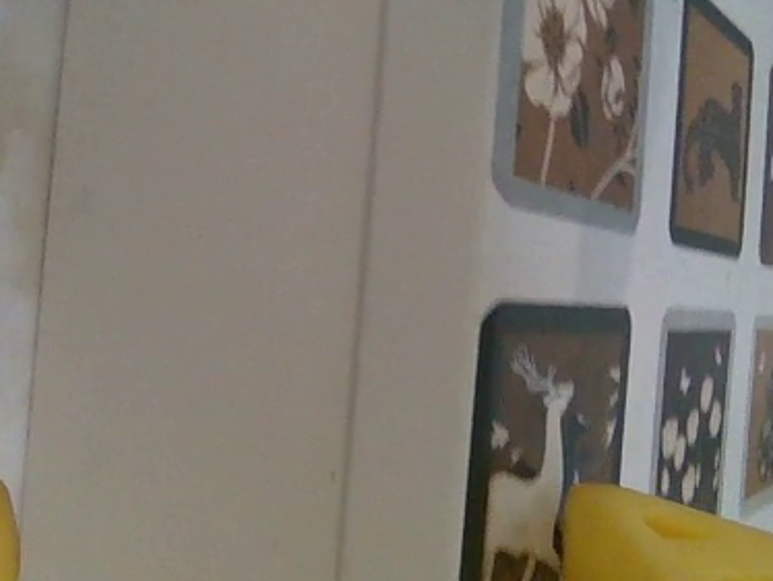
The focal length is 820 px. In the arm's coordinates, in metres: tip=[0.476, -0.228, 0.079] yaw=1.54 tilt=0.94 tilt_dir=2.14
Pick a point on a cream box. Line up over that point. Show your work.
Cream box: pixel (230, 245)
Going straight down, the gripper lands at: (284, 526)
Offset right in the picture ≈ 0.000 m
Offset up in the picture ≈ 0.032 m
Picture right, in the arm's axes = (cos(yaw), sin(yaw)) = (cos(1.54), sin(1.54)) = (0.031, 1.000)
Picture up, in the arm's axes = (-sin(yaw), cos(yaw)) = (-1.000, 0.031)
Move = offset right × picture right + offset up × picture up = 0.000 × (0.031, 1.000) + 0.032 × (-1.000, 0.031) = (-0.032, 0.001) m
Target = tip + move = (0.476, -0.228) + (-0.032, 0.001) = (0.444, -0.227) m
Length of the move = √((-0.032)² + 0.001²) = 0.032 m
Lined up already (within 0.02 m)? 0.032 ≥ 0.02, so no
